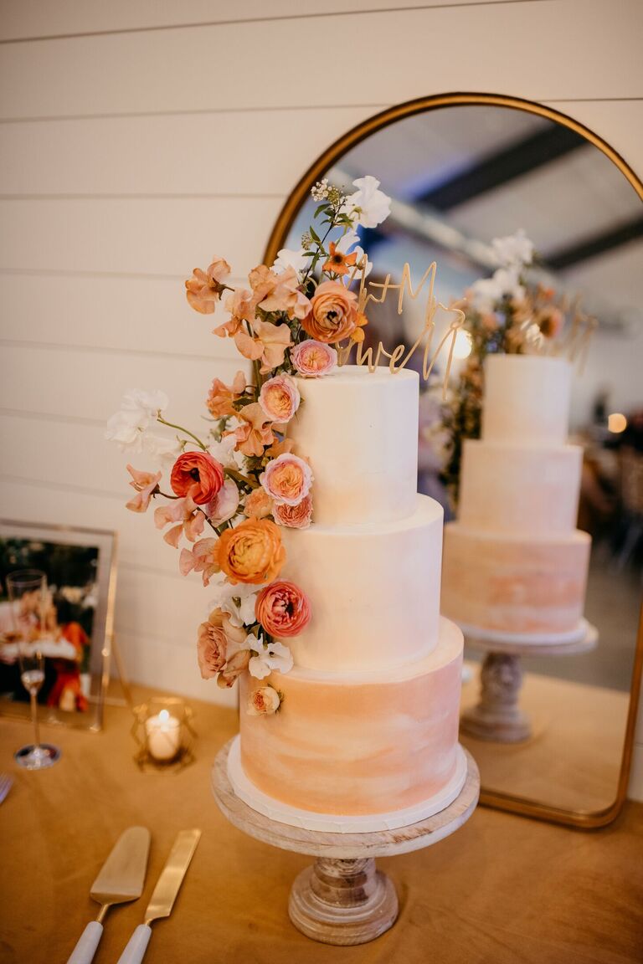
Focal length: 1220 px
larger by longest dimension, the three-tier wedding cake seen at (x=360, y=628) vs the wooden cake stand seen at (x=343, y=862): three-tier wedding cake
